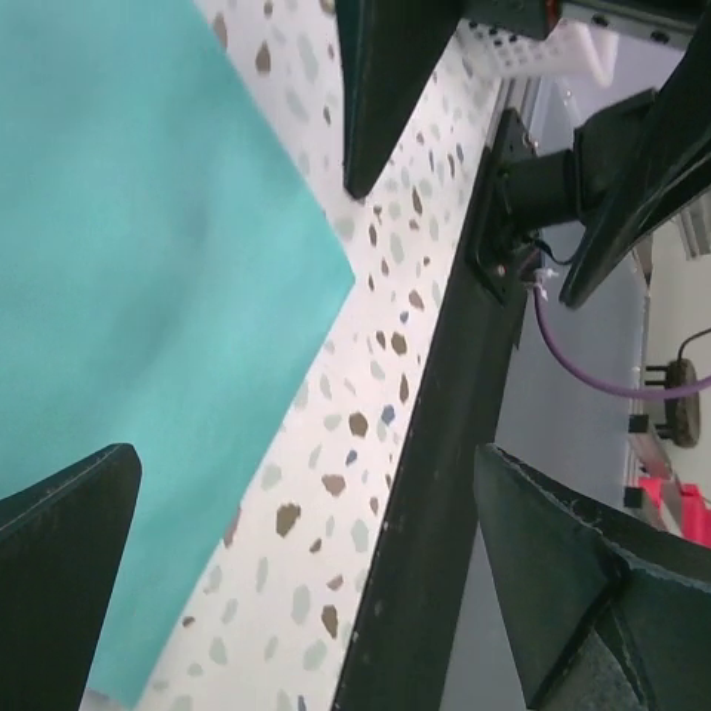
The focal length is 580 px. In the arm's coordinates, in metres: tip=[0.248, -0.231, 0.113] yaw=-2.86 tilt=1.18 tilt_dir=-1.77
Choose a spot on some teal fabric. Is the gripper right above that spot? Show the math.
Teal fabric: pixel (97, 258)
Where the gripper would land: (94, 445)
Error right in the picture ≈ -0.004 m
Error up in the picture ≈ 0.072 m
Picture right, in the arm's axes = (cos(yaw), sin(yaw)) = (cos(-2.86), sin(-2.86)) = (-0.961, -0.278)
Picture up, in the arm's axes = (-sin(yaw), cos(yaw)) = (0.278, -0.961)
Move = error right × picture right + error up × picture up = -0.004 × (-0.961, -0.278) + 0.072 × (0.278, -0.961) = (0.024, -0.068) m
Target = tip + move = (0.248, -0.231) + (0.024, -0.068) = (0.272, -0.299) m
Distance to move = √(0.024² + (-0.068)²) = 0.072 m
Lined up (within 0.02 m)? 0.072 ≥ 0.02, so no
